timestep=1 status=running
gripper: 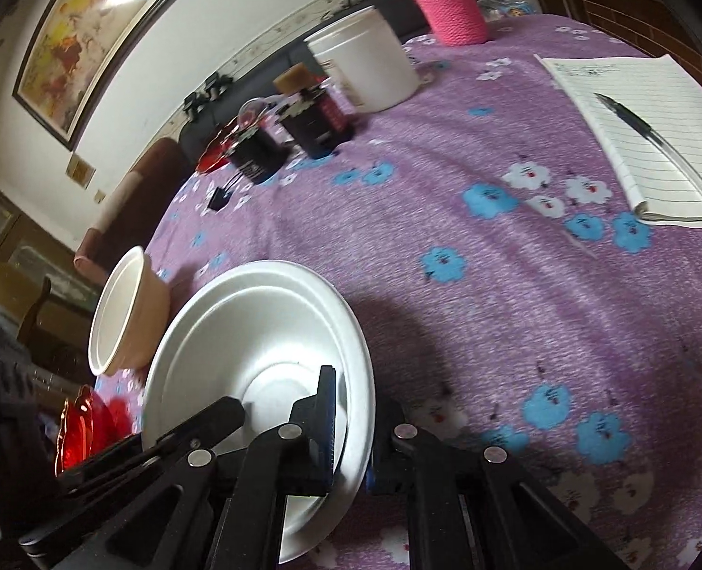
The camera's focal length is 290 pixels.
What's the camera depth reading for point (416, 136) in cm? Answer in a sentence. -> I'd say 20.0 centimeters.
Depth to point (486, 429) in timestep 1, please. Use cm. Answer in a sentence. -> The camera is 9.1 centimeters from point (486, 429) in timestep 1.
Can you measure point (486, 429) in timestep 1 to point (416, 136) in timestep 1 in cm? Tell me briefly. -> Approximately 20.0 centimeters.
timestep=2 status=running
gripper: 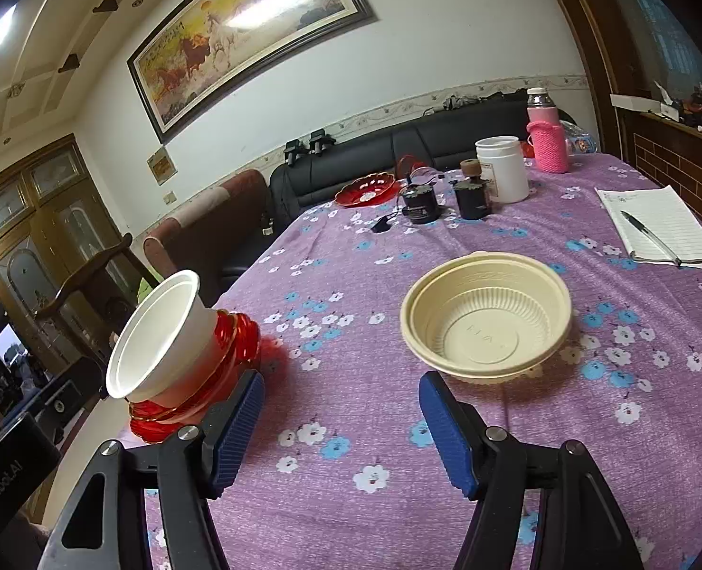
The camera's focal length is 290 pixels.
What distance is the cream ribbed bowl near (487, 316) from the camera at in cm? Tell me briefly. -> Maybe 26.5 centimeters.
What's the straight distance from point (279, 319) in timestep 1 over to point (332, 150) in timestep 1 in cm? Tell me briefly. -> roughly 19.0 centimeters
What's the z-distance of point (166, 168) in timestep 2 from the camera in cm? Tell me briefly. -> Roughly 207.5 centimeters.
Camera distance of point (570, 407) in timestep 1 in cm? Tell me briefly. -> Close to 7.7 centimeters.
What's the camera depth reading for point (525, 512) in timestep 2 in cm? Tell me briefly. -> Roughly 11.3 centimeters from the viewpoint.
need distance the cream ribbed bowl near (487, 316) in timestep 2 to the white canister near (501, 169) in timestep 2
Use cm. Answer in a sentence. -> The distance is about 29.5 centimeters.
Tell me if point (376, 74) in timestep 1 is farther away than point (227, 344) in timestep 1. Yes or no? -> yes
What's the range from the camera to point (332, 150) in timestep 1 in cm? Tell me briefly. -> Estimated at 25.8 centimeters.
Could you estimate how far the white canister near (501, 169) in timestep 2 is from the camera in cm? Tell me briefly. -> Close to 41.4 centimeters.
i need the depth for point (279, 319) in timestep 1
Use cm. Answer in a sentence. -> I'd say 13.8 centimeters.
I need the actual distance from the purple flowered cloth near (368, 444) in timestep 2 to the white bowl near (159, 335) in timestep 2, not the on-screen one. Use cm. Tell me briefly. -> Around 26.2 centimeters.
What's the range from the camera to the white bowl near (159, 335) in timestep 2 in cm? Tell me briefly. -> Roughly 28.6 centimeters from the viewpoint.
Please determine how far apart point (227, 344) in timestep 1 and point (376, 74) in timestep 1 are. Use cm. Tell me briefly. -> Just about 26.9 centimeters.
